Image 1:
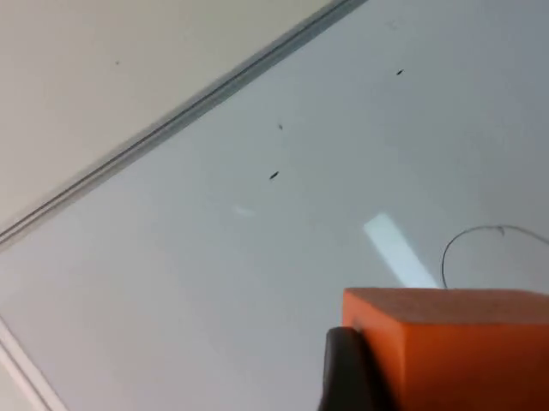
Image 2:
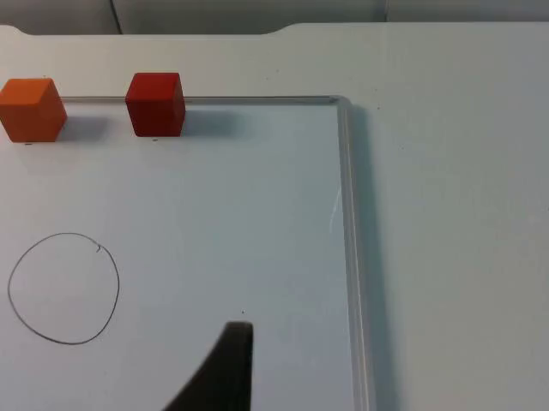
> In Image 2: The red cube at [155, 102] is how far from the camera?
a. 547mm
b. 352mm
a.
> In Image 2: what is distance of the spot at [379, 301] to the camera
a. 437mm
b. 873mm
a.
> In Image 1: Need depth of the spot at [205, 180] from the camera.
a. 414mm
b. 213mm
a.
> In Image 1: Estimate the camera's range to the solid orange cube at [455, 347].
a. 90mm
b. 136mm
a.
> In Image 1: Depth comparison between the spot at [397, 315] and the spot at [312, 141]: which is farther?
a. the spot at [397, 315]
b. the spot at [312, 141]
b.
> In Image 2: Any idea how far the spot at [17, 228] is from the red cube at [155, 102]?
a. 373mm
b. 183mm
b.
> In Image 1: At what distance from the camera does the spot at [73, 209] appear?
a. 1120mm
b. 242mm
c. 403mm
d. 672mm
c.
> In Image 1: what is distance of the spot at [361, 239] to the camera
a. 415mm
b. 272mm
a.
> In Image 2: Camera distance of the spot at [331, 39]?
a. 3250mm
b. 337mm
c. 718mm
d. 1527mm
c.
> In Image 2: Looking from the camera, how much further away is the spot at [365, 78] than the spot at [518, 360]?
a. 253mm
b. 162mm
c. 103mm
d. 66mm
a.
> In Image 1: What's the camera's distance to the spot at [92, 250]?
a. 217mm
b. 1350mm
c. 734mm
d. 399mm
d.
